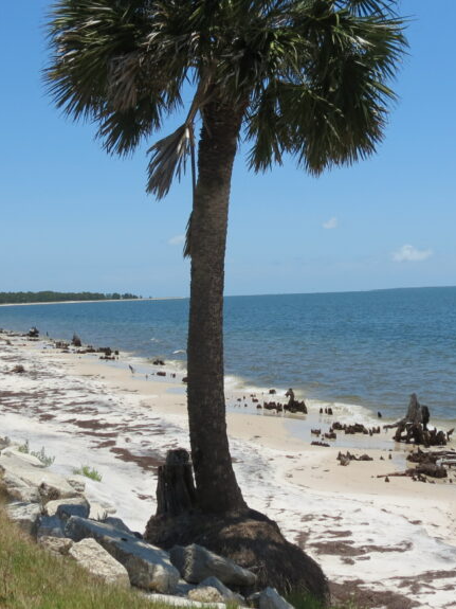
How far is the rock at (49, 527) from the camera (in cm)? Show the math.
Edges: (35, 526), (64, 526)
Physical size ≈ 28.9 cm
Size in pixels = 64 − 35 = 29 px
Focal length ≈ 710 px
Distance = focal length × physical size ÷ size in pixels = 710 × 28.9 ÷ 29 = 707.6 cm
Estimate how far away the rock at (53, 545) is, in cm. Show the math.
Edges: (38, 537), (70, 548)
Physical size ≈ 29.5 cm
Size in pixels = √((70 − 38)² + (548 − 537)²) = 34 px
Distance = focal length × physical size ÷ size in pixels = 710 × 29.5 ÷ 34 = 616.0 cm
